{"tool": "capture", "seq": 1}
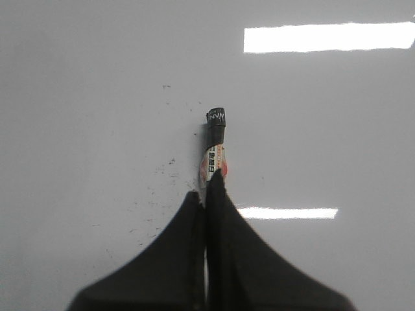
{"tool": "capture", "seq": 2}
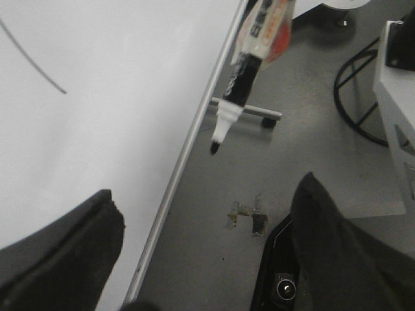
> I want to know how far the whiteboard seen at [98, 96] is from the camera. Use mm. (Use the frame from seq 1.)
Approximately 373 millimeters.
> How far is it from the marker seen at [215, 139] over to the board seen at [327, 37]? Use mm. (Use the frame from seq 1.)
I get 212 millimeters.
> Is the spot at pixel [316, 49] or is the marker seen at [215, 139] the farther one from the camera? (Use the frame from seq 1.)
It would be the spot at pixel [316, 49].
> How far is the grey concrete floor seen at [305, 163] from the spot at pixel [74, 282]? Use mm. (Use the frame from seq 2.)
1182 millimeters
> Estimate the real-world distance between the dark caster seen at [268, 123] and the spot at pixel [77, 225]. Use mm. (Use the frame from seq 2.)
The distance is about 1222 millimeters.
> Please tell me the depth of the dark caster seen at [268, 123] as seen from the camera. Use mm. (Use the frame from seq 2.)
It's 1270 millimeters away.
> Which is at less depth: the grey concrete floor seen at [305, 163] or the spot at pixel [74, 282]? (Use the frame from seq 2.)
That's the spot at pixel [74, 282].
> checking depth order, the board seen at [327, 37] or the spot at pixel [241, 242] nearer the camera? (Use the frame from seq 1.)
It's the spot at pixel [241, 242].
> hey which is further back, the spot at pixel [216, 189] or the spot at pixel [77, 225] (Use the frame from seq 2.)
The spot at pixel [216, 189] sits farther back.
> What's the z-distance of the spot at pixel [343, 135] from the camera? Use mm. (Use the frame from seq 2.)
That's 1243 millimeters.
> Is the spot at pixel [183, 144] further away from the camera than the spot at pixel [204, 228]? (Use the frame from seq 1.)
Yes.
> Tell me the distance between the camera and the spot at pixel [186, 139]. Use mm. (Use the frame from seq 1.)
Close to 361 millimeters.
